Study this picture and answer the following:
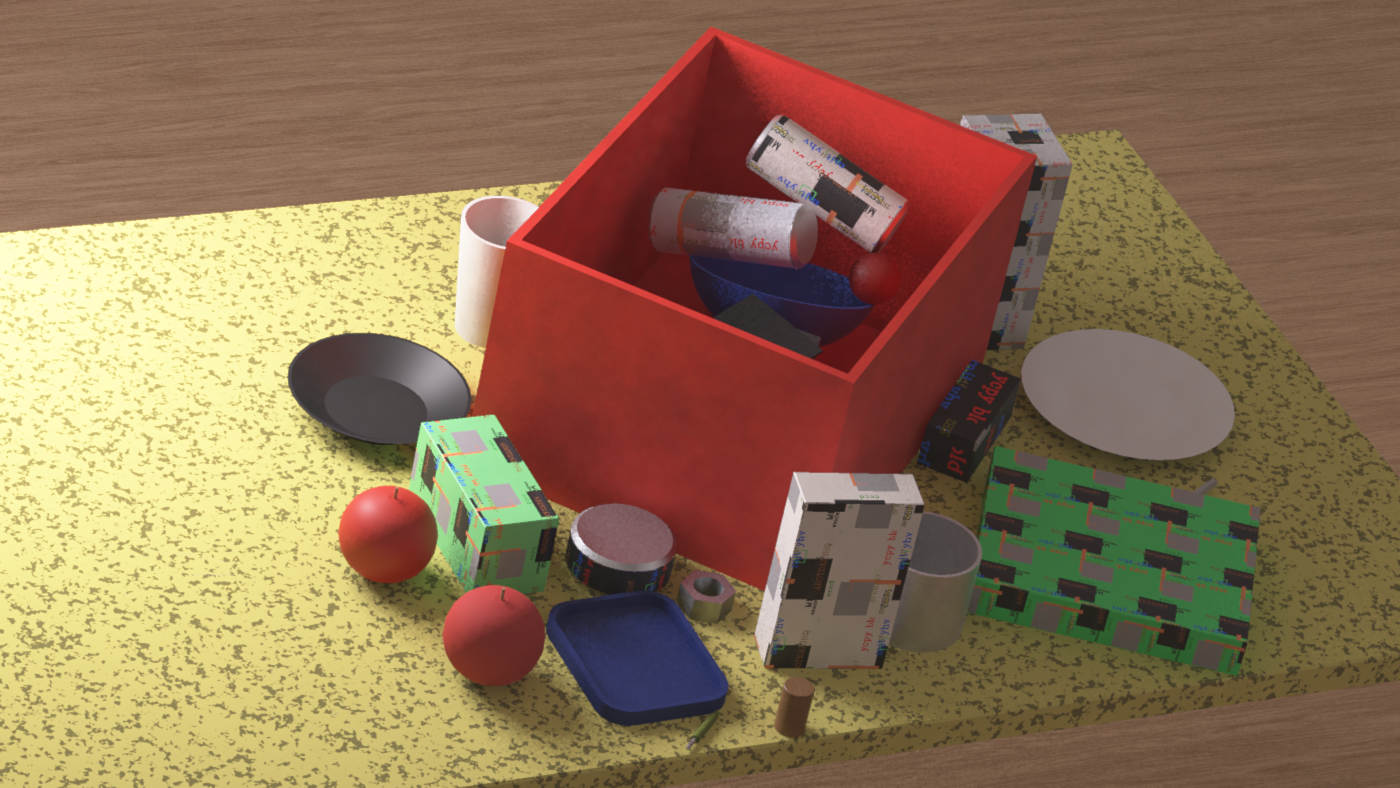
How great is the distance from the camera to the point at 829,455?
433.4cm

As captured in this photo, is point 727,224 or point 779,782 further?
point 779,782

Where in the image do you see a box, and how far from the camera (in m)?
(1116,560), 4.485 m

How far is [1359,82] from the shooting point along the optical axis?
6586mm

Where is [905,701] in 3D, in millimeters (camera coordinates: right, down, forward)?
(160, 239, 4343)

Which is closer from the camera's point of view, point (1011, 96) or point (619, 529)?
point (619, 529)

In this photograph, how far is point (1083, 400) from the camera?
15.470 feet

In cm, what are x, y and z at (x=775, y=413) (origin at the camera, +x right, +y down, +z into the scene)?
(5.9, 1.5, 433.6)

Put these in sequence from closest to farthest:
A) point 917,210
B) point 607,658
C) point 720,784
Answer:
point 607,658 < point 917,210 < point 720,784

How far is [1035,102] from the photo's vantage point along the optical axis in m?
6.416

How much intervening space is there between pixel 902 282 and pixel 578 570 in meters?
0.484

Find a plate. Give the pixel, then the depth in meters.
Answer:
(1128,394), 4.735 meters

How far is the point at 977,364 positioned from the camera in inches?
183.52

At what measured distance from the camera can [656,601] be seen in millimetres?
4373

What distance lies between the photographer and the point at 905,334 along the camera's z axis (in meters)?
4.398

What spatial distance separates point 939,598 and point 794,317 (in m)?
0.313

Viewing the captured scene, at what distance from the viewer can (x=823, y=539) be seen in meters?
4.276

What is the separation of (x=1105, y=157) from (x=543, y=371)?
824 millimetres

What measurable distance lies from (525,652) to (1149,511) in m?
0.601
